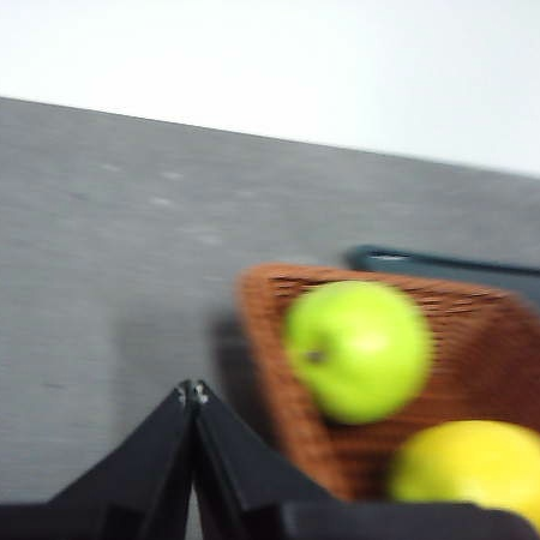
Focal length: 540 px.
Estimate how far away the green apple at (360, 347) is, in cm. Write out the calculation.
Physical size ~ 6.9 cm
Opposite edges: (325, 284), (395, 410)
Size in the image = sqrt((395 - 325)**2 + (410 - 284)**2) = 144 px
Distance from the camera = focal length * physical size / size in the image = 540 * 6.9 / 144 = 25.9 cm
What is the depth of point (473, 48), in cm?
73.1
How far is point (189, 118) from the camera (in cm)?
72.2
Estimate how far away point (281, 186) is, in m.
0.607
